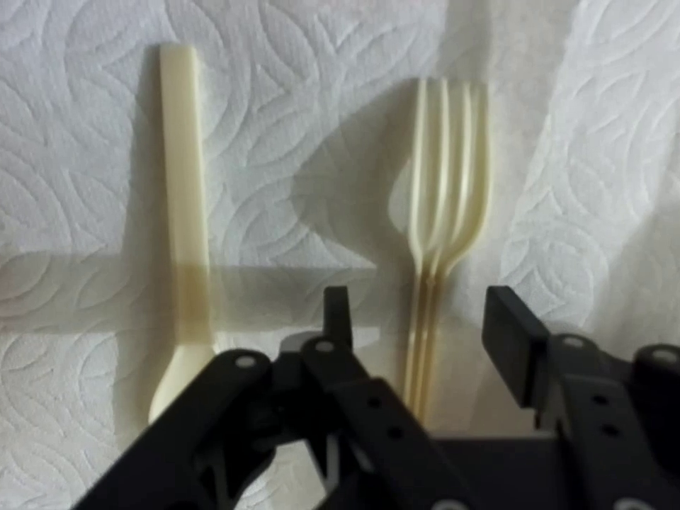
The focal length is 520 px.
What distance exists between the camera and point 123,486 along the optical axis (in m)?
0.082

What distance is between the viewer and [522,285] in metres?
0.180

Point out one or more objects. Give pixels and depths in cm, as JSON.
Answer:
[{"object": "cream spoon", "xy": [185, 185], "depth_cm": 15.5}, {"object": "plastic fork", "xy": [446, 178], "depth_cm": 15.5}]

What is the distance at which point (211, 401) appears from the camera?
0.336ft

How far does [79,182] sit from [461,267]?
0.124m

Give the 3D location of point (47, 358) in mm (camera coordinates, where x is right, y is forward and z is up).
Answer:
(-101, 176, -36)

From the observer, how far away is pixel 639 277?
18.4 centimetres

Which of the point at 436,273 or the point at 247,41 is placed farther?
the point at 436,273

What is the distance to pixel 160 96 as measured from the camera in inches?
5.88

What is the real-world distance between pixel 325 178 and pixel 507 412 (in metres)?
0.114

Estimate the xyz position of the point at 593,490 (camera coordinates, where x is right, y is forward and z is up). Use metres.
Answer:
(0.036, 0.074, -0.033)

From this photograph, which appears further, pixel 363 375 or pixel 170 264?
pixel 170 264

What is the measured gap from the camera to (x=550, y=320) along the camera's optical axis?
0.186m

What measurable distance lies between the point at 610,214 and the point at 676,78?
0.044 metres

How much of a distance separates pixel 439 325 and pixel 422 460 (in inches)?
4.14

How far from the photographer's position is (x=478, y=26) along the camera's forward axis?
0.149 meters

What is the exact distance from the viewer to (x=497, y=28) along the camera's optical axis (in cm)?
15.0
